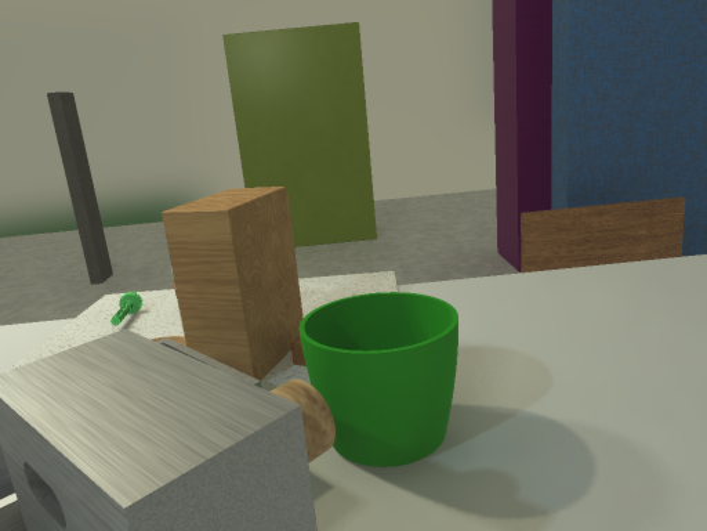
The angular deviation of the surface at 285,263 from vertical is 0 deg.
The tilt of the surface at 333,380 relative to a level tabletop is 85 deg.
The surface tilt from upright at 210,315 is 0 deg.
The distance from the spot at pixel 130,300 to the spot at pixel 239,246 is 0.331m.
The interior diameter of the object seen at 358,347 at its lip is 0.110m.
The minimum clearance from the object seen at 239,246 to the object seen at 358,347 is 0.092m.
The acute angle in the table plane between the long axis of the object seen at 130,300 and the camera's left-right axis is 85 deg.
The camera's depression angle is 16 deg.
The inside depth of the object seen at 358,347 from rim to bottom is 0.088m.
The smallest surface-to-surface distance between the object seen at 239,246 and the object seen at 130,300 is 0.175m.
